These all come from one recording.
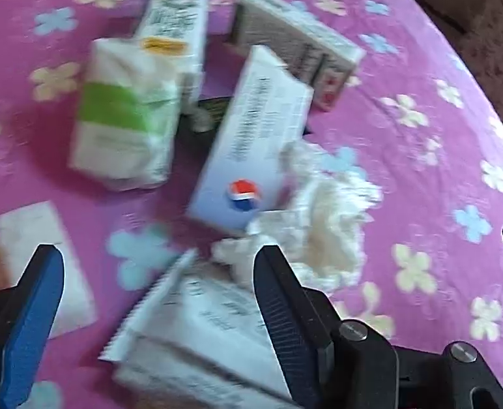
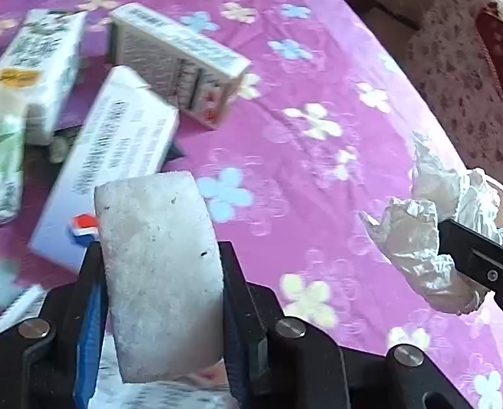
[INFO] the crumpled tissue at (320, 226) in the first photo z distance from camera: 214 mm
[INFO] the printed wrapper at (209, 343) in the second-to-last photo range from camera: 170 mm
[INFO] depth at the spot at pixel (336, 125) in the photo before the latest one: 300 mm
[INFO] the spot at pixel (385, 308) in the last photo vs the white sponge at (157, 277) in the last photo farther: the spot at pixel (385, 308) in the last photo
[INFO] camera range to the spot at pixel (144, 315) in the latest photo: 96 mm
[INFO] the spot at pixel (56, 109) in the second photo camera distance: 212 mm
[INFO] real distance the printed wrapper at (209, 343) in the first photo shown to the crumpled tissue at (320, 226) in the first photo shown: 85 mm
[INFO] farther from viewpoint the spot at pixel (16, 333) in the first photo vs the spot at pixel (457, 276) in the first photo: the spot at pixel (457, 276) in the first photo
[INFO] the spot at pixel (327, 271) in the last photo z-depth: 250 mm
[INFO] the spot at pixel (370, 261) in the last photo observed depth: 265 mm
